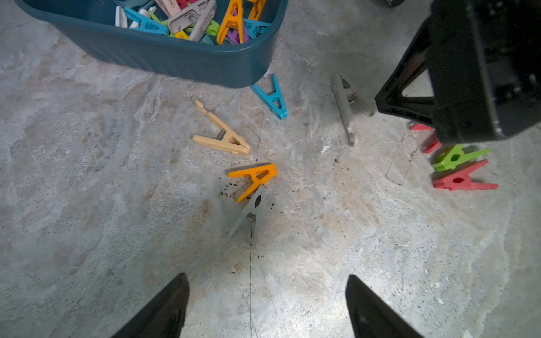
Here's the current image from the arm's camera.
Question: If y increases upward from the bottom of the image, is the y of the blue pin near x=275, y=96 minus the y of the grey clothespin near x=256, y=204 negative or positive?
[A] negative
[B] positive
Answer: B

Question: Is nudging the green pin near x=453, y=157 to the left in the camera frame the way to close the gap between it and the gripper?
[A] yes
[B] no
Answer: A

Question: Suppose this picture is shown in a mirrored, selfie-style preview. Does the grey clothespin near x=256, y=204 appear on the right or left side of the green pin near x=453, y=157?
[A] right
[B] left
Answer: A

